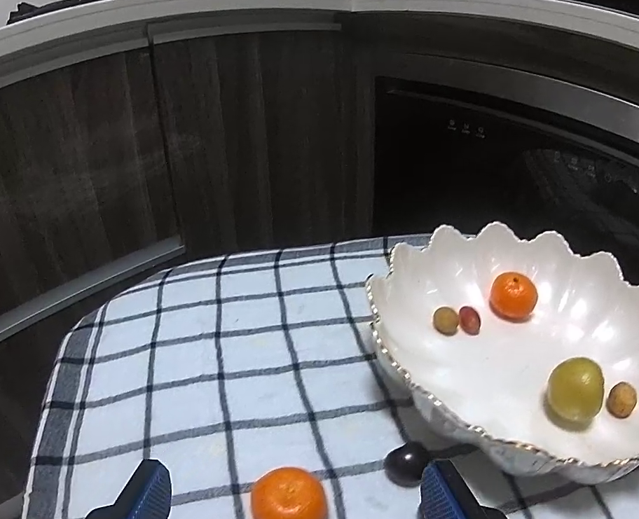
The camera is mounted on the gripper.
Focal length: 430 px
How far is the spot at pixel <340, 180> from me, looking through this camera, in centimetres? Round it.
approx. 87 centimetres
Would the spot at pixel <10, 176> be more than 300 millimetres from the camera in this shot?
yes
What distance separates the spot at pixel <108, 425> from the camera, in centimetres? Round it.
approx. 28 centimetres
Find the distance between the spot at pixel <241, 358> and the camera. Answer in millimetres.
approx. 346 millimetres
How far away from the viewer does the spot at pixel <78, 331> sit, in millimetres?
approx. 375 millimetres
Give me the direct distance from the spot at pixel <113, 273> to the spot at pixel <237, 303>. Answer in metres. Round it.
approx. 0.30 metres
